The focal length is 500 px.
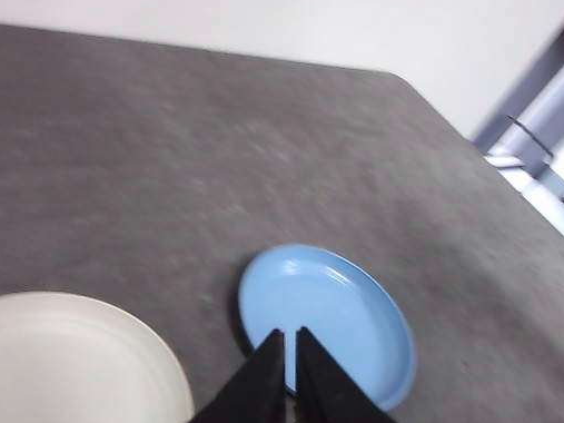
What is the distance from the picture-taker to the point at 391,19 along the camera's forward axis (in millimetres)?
1069

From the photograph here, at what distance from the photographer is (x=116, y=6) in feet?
2.443

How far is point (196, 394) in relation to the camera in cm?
42.5

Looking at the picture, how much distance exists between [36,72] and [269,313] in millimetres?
418

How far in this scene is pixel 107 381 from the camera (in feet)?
1.304

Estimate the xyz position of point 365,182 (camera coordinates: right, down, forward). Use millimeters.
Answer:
(133, -47, 800)

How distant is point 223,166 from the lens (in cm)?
66.6

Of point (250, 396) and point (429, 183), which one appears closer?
point (250, 396)

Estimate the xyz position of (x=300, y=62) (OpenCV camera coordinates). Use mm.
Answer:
(38, -296, 1013)

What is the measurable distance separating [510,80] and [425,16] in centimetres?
57.9

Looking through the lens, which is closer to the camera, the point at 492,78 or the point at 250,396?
the point at 250,396

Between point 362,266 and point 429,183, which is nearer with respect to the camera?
point 362,266

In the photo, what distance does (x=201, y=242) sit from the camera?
21.70 inches

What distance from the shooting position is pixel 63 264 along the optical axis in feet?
1.508

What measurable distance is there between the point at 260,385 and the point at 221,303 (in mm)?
419

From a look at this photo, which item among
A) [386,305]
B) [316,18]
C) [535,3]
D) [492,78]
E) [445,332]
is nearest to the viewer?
[386,305]

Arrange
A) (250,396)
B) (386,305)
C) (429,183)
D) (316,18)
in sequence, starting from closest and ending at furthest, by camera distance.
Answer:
(250,396) < (386,305) < (429,183) < (316,18)

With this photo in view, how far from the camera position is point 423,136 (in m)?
1.026

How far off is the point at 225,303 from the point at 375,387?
17.2 centimetres

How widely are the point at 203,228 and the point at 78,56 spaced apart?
326 millimetres

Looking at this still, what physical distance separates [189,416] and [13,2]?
1.888ft

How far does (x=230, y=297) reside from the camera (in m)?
0.513

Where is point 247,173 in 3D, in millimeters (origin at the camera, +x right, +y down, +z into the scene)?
(-46, -51, 677)
